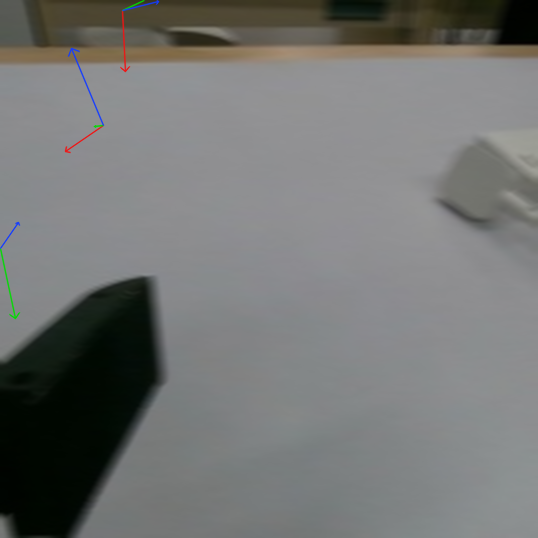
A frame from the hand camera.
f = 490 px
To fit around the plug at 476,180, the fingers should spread 3.3 centimeters.
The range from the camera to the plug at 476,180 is 27.8 centimeters.
